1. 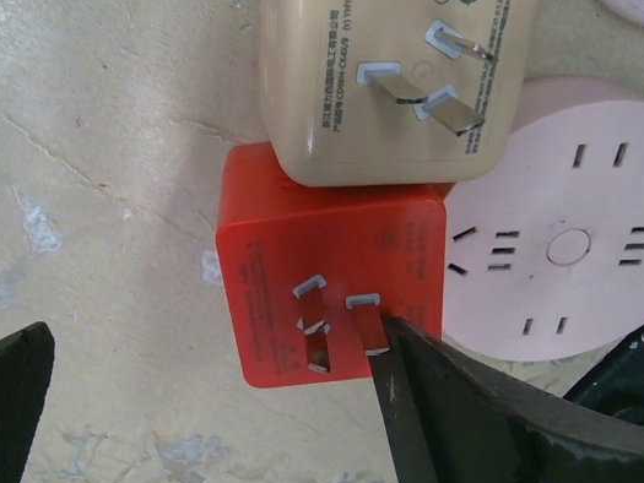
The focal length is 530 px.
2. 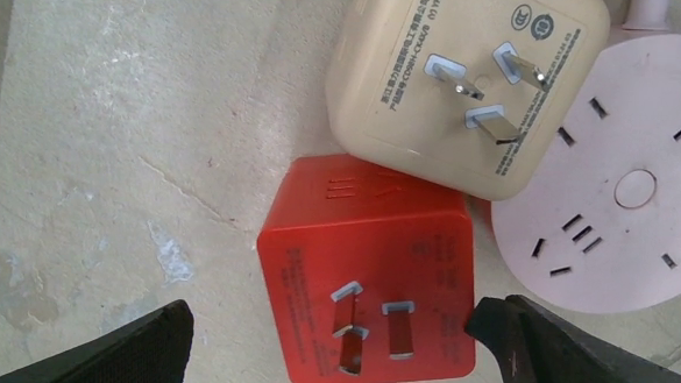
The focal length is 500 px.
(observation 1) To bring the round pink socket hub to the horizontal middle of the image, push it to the left.
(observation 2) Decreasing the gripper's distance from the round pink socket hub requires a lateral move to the right.
